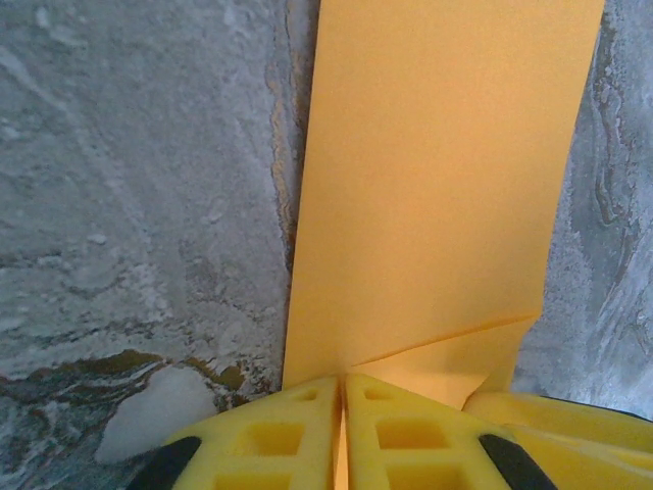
Which has more distance from the camera: the point at (62, 451) or the paper @ (439, 184)?
Of the two, the paper @ (439, 184) and the point at (62, 451), the farther is the paper @ (439, 184).
the depth at the point at (553, 331)?
In camera coordinates, the point at (553, 331) has a depth of 158 mm.
Out of the point at (573, 396) and the point at (208, 426), which one is the farther away?
Seen from the camera, of the point at (573, 396) and the point at (208, 426) the further one is the point at (573, 396).
How far is the point at (301, 319) from me, looking through this camera?
The point at (301, 319) is at a depth of 81 mm.
Where along the depth axis is the point at (241, 72), counting from the camera?
The camera sees the point at (241, 72) at a depth of 61 mm.
Guess how far the point at (464, 93) is from the lens.
The distance from the camera to the point at (464, 93) is 90 mm.
